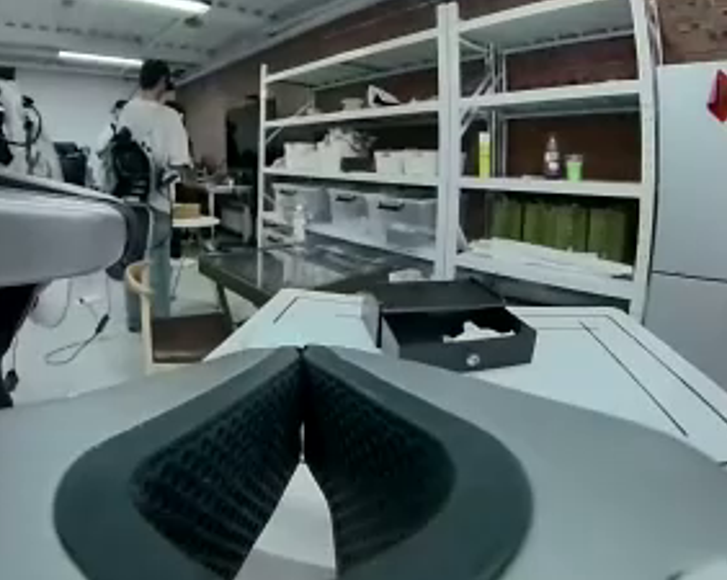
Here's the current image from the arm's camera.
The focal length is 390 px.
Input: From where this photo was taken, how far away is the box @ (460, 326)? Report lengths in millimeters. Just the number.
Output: 782
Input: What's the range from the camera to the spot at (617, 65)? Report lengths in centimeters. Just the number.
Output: 183.1
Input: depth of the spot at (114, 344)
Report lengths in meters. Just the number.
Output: 2.201
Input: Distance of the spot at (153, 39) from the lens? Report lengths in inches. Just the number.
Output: 164.8
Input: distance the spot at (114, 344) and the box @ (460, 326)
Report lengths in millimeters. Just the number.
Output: 2219
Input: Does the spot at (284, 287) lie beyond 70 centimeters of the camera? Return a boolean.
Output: True
